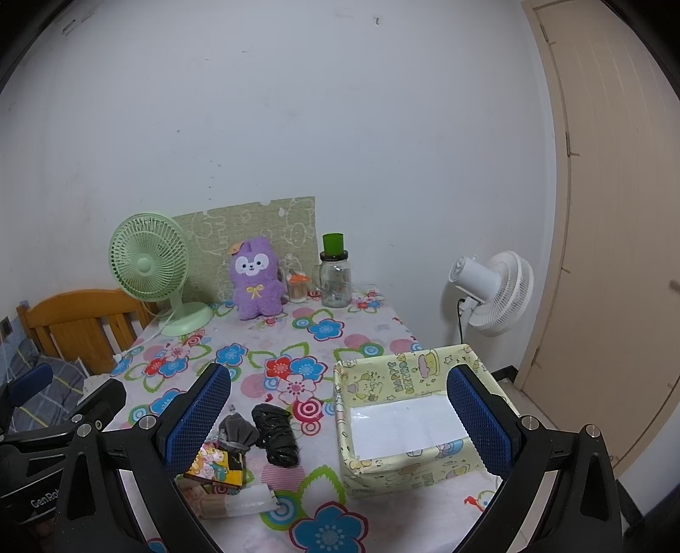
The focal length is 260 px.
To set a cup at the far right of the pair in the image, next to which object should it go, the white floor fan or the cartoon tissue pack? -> The white floor fan
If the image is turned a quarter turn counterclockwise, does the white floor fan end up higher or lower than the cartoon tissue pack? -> Higher
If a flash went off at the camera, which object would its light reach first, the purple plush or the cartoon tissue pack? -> The cartoon tissue pack
